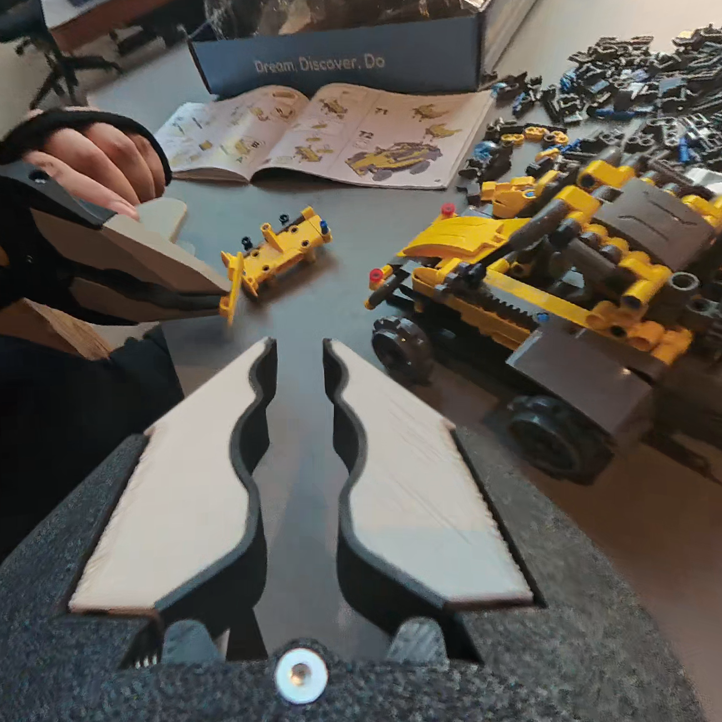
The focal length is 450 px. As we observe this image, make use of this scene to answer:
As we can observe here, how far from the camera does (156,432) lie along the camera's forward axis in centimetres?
8.9

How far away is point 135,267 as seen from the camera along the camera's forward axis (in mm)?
208

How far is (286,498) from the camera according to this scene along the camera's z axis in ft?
0.724

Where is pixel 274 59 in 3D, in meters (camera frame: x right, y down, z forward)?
(-0.094, -0.301, 0.466)

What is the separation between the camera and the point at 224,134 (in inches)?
17.55

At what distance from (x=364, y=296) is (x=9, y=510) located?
24.0 cm

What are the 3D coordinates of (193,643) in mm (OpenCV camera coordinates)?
(-22, 37, 53)

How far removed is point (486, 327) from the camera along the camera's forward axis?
0.709ft

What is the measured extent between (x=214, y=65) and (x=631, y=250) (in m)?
0.505

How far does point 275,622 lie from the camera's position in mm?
186

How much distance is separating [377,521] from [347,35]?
46.4 cm

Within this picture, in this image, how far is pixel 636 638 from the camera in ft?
0.205

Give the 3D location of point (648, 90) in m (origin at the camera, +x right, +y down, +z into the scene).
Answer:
(0.195, -0.186, 0.358)

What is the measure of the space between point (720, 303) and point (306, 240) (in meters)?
0.224

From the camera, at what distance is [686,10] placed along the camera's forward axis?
0.419 meters

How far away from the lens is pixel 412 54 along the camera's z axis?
0.411m
